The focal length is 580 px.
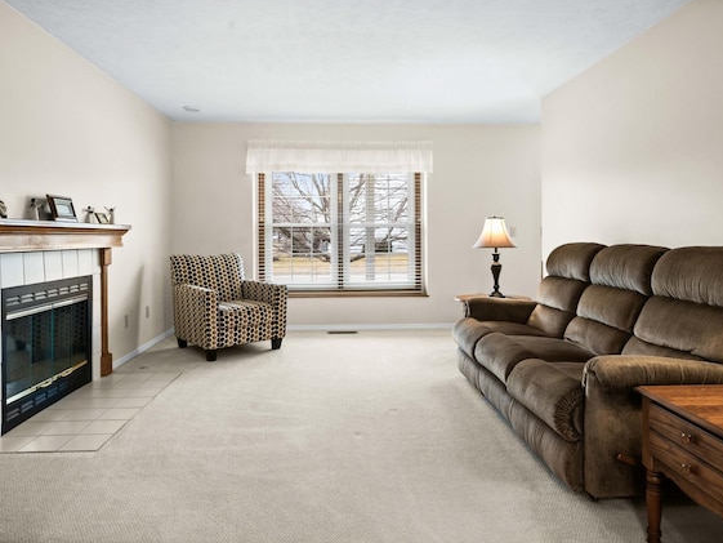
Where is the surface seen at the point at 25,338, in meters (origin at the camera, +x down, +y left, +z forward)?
(0.40, 2.02, 3.45)

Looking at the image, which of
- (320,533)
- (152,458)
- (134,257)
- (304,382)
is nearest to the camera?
(320,533)

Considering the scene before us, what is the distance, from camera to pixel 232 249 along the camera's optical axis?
6.70 meters

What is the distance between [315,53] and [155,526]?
10.8ft

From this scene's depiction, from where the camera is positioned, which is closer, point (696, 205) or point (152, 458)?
point (152, 458)

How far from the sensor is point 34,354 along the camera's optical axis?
3.57 meters

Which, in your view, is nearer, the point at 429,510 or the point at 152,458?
the point at 429,510

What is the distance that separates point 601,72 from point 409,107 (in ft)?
6.72

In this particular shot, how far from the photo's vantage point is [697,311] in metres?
2.62

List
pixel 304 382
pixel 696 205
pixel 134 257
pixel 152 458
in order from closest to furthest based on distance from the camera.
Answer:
pixel 152 458 < pixel 696 205 < pixel 304 382 < pixel 134 257

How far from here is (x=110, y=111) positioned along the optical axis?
4.81m

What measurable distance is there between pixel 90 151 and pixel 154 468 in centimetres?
278

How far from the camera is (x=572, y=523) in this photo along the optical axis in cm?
213

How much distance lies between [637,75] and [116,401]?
4.10m

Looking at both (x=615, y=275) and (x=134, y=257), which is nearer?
(x=615, y=275)

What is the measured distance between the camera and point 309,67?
4558 millimetres

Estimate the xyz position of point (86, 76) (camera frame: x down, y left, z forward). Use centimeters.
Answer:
(-148, 208, 437)

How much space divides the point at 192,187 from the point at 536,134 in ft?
13.4

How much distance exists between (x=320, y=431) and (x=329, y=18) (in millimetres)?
2474

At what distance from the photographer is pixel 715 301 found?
2.54m

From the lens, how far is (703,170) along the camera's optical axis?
322 centimetres

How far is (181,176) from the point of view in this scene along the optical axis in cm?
660

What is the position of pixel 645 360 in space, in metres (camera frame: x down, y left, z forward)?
(0.34, -1.10, 2.23)
